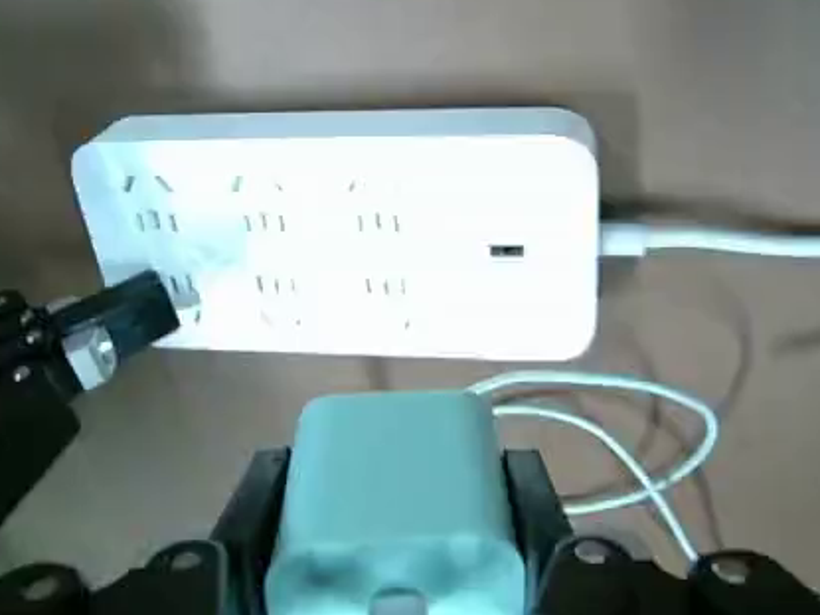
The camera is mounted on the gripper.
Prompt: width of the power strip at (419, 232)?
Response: 90 millimetres

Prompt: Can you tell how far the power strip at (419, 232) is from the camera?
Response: 259 millimetres

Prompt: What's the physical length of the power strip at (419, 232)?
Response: 182 millimetres

